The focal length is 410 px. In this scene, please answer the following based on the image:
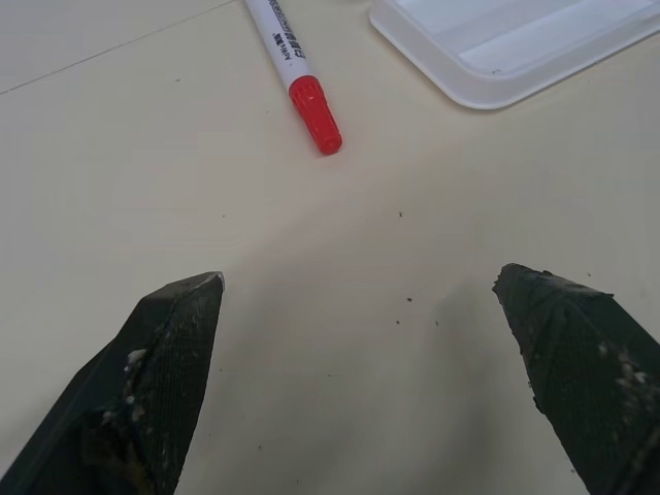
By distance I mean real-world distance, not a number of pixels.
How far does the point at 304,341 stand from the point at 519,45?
0.556ft

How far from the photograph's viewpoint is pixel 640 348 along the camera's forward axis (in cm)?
6.3

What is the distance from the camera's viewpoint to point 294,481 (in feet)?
0.32

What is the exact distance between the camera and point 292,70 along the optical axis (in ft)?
0.56

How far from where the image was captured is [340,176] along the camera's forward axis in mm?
155

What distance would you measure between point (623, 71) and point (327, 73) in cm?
13.2

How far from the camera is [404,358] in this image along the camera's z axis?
11.8cm

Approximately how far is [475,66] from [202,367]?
0.17 meters

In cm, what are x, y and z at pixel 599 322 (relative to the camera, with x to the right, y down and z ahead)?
(4.6, 1.2, 6.8)

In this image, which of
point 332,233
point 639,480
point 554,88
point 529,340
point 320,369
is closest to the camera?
point 639,480

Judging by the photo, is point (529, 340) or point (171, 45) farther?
point (171, 45)

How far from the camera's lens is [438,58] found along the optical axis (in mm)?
178

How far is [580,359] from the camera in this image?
70 millimetres

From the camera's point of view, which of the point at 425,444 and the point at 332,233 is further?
the point at 332,233

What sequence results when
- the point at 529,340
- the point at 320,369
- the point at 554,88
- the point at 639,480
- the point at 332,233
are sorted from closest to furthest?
the point at 639,480, the point at 529,340, the point at 320,369, the point at 332,233, the point at 554,88

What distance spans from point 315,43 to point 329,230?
0.349 ft

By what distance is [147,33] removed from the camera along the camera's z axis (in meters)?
0.20

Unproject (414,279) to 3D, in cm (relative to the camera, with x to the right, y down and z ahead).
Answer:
(2.7, 1.0, 13.2)

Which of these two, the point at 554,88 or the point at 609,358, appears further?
the point at 554,88

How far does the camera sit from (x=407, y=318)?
12.5 centimetres

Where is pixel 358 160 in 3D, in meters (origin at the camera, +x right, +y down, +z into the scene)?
(0.011, -0.035, 0.159)

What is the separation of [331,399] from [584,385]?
63mm

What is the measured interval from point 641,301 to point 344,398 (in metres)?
0.10
